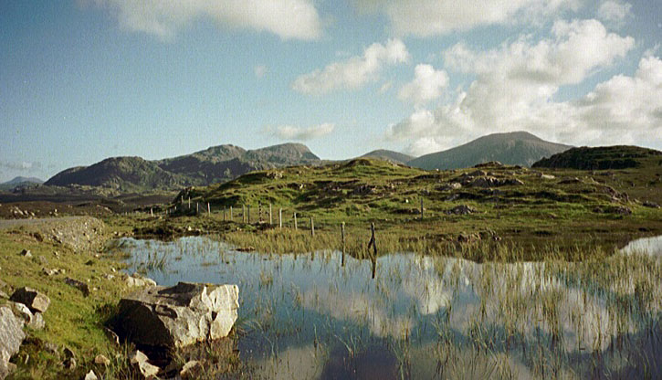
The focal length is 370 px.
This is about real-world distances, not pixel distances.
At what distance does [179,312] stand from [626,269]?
22019 mm

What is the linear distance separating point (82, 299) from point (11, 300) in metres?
3.60

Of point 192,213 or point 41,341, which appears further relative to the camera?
point 192,213

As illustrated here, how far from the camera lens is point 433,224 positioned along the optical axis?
4531cm

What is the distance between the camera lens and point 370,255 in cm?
2845

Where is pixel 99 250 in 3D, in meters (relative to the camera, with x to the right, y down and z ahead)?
(-20.86, 5.48, 33.69)

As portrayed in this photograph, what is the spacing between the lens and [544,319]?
13.7 metres

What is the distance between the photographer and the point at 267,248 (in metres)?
32.3

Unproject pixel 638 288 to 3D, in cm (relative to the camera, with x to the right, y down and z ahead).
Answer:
(1355, 432, 1644)

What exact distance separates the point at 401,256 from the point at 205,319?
690 inches

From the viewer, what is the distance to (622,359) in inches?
425

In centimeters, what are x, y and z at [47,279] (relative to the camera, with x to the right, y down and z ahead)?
(-1074, 341, 1416)

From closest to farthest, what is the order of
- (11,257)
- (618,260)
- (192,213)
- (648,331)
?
(648,331) < (11,257) < (618,260) < (192,213)

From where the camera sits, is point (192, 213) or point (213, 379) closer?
point (213, 379)

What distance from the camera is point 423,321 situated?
47.0 ft

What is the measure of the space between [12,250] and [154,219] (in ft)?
174

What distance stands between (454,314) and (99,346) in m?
12.4

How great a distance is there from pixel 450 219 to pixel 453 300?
106 ft

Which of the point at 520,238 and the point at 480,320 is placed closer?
the point at 480,320

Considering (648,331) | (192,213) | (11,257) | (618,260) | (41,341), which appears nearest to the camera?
(41,341)

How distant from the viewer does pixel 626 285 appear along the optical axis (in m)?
17.3

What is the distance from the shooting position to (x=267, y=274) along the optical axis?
74.9 feet

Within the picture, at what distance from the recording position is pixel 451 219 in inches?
1874
